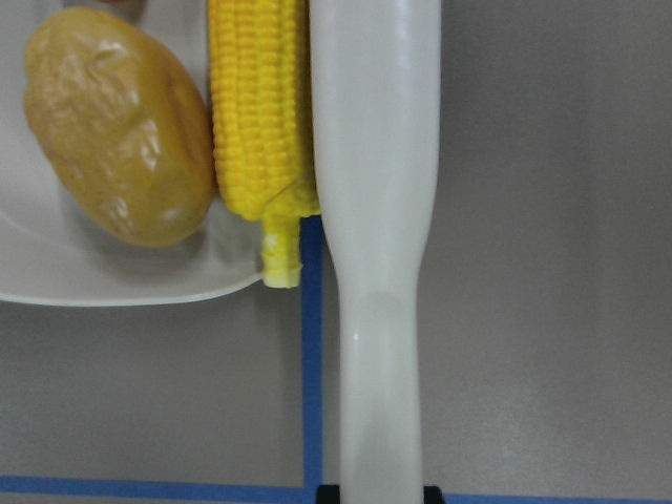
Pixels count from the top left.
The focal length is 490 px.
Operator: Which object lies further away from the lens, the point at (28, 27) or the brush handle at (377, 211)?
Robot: the point at (28, 27)
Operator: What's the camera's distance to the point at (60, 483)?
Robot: 25.8 centimetres
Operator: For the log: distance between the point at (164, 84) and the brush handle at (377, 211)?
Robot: 9.2 centimetres
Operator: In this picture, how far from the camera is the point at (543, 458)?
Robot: 24.1 centimetres
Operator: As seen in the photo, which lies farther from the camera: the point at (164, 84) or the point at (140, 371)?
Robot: the point at (140, 371)
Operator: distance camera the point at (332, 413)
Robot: 24.3 centimetres
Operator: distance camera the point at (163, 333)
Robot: 24.0 centimetres
